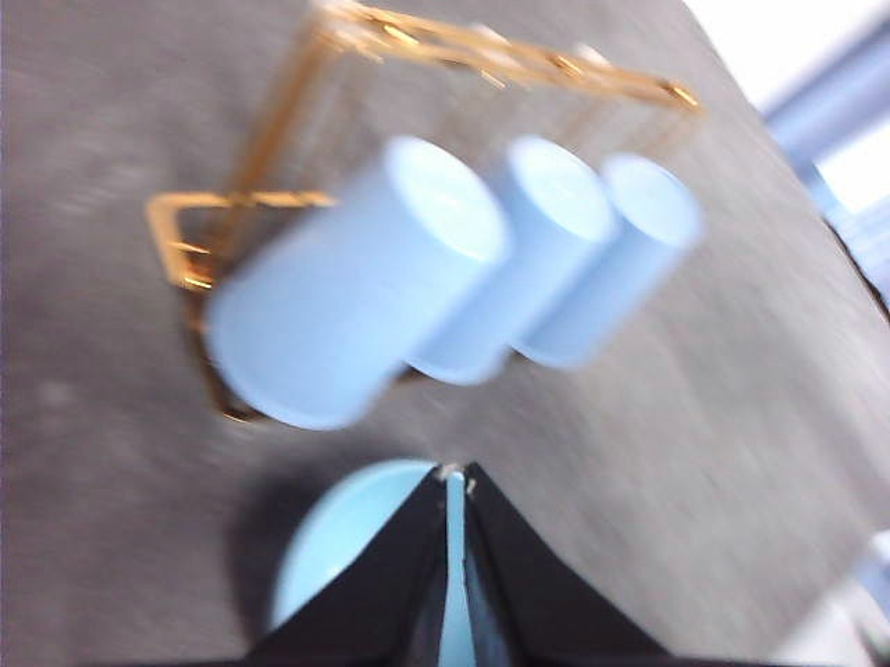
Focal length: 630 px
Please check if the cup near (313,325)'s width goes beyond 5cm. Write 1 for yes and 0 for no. 1
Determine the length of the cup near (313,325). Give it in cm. 12.9
